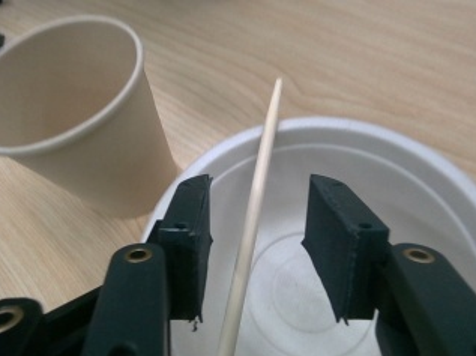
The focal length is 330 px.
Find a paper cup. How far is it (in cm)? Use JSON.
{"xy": [60, 113], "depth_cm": 17.0}
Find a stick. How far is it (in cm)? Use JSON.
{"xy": [247, 245], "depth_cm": 9.5}
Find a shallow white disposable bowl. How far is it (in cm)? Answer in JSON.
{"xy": [434, 209], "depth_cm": 12.9}
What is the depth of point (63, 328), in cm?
6.1
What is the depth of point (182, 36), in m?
0.261
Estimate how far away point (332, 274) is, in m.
0.084
